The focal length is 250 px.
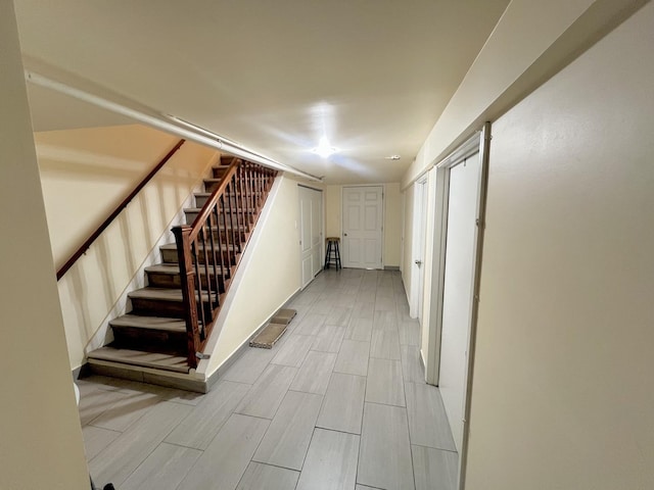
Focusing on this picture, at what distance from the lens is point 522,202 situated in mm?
789

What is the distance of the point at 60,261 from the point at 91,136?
1.17 metres

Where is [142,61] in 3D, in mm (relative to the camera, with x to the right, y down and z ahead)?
(-752, -748, 1035)

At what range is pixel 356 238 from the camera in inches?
243

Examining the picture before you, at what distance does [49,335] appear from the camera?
1.86 ft

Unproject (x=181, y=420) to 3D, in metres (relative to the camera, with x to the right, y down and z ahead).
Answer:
(-1.04, 1.26, 1.82)

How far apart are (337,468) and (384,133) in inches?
90.8

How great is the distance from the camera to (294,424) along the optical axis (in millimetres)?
1777

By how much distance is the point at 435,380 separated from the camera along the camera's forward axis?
2.13 metres

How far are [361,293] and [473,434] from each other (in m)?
3.32

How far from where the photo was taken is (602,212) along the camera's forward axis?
19.7 inches

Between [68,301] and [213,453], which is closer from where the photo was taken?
[213,453]

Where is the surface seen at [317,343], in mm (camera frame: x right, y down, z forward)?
(-109, 1102, 2838)

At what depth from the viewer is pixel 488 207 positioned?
105cm

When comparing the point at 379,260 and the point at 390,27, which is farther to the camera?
the point at 379,260

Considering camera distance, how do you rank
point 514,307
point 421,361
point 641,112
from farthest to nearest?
point 421,361 > point 514,307 > point 641,112

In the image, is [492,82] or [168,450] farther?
[168,450]

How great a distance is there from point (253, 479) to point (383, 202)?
532cm

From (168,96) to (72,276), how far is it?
191 cm

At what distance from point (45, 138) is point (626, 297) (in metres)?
3.34

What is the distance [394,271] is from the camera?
6.00m

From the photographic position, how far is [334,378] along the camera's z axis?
2258 millimetres

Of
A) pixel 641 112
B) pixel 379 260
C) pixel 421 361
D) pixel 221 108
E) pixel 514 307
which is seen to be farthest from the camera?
pixel 379 260
